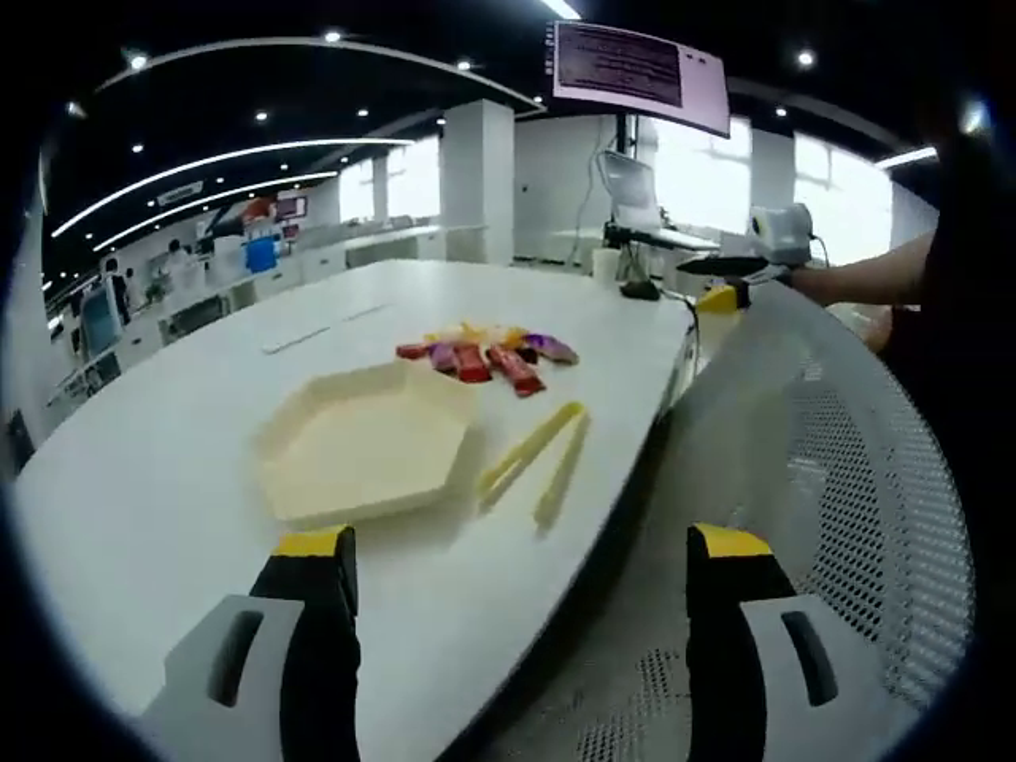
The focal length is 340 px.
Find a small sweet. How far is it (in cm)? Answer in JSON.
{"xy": [556, 350], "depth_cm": 41.2}
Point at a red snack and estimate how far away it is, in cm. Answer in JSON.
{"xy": [513, 365], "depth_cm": 36.8}
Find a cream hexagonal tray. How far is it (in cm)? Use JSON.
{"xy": [361, 445], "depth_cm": 26.8}
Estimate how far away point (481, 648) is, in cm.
13.4
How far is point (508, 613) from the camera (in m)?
0.15
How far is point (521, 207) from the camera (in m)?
4.62
